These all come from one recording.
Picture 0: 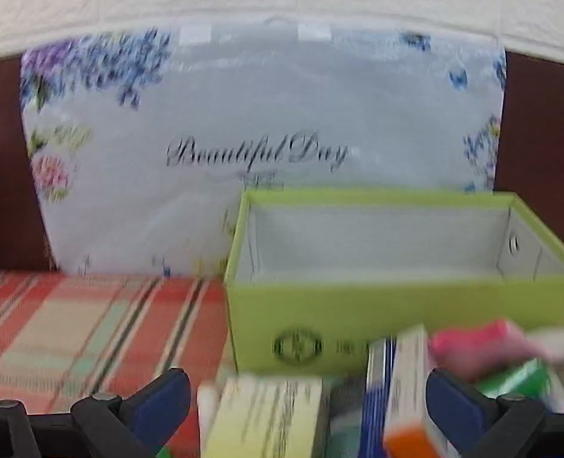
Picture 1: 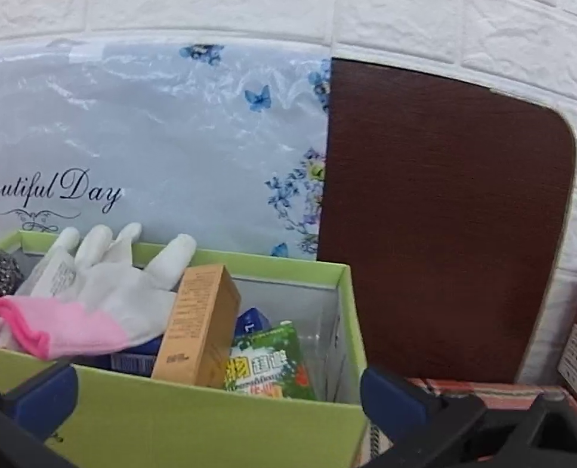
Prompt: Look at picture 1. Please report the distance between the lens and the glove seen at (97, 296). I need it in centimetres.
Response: 23.6 centimeters

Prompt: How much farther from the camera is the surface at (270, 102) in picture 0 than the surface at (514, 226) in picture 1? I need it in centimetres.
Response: 7.9 centimeters

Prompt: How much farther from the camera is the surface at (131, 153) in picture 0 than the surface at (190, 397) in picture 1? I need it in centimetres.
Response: 23.8 centimeters

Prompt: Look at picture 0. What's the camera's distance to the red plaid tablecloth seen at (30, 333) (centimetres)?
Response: 36.5 centimeters

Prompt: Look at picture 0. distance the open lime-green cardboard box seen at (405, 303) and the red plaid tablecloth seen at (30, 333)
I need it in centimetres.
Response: 33.0 centimeters

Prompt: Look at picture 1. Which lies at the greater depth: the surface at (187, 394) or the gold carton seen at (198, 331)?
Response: the gold carton seen at (198, 331)

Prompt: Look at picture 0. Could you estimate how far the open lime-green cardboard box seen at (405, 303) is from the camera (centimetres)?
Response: 28.9 centimeters

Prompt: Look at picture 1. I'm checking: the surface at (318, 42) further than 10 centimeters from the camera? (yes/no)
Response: yes

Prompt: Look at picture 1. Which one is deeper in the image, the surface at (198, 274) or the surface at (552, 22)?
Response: the surface at (552, 22)

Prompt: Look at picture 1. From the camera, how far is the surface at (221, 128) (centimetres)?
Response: 30.8 centimeters

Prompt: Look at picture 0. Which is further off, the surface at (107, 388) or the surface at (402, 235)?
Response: the surface at (402, 235)

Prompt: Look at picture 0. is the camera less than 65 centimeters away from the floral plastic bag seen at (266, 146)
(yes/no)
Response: yes

